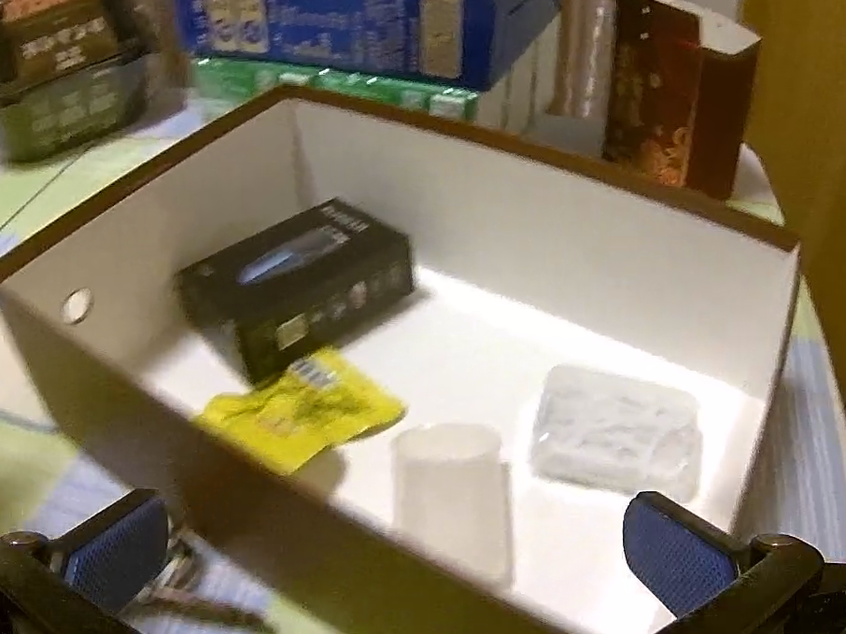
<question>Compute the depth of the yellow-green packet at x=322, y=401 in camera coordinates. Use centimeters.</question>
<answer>38.3 centimeters.</answer>
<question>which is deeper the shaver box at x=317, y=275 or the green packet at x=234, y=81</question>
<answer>The green packet.</answer>
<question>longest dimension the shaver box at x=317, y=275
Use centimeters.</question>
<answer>13.6 centimeters.</answer>
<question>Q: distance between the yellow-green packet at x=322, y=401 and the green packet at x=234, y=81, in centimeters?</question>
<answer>31.9 centimeters.</answer>
